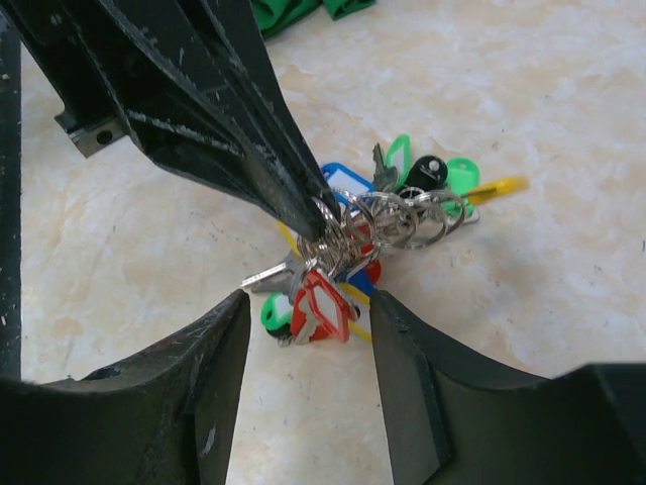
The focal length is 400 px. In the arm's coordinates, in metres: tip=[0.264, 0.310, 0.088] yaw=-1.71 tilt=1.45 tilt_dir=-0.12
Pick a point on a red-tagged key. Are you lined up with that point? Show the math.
Red-tagged key: at (333, 310)
Going straight down, the gripper lands at: (313, 299)
Offset right in the picture ≈ 0.008 m
Offset up in the picture ≈ -0.010 m
Picture right, in the arm's axes = (cos(yaw), sin(yaw)) = (cos(-1.71), sin(-1.71)) = (-0.139, -0.990)
Picture up, in the arm's axes = (-sin(yaw), cos(yaw)) = (0.990, -0.139)
Move = offset right × picture right + offset up × picture up = 0.008 × (-0.139, -0.990) + (-0.010) × (0.990, -0.139) = (-0.011, -0.007) m
Target = tip + move = (0.264, 0.310) + (-0.011, -0.007) = (0.253, 0.303) m
Length of the move = √((-0.011)² + (-0.007)²) = 0.013 m
Lined up (within 0.02 m)? 0.013 < 0.02, so yes
